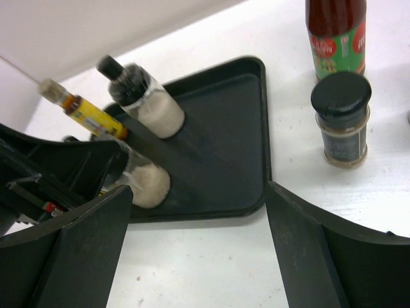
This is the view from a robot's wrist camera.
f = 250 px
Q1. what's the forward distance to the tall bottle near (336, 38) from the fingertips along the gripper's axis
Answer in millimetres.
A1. 160 mm.

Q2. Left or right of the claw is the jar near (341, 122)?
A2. Right.

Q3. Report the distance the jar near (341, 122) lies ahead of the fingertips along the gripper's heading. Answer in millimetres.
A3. 61 mm.

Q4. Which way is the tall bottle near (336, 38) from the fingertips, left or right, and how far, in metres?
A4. Right by 0.132 m.

